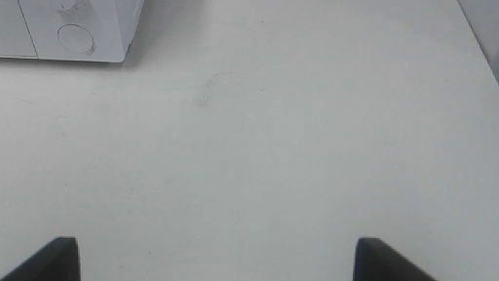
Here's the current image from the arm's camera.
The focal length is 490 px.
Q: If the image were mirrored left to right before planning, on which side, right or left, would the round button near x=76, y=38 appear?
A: Right.
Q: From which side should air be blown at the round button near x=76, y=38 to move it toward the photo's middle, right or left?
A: Left.
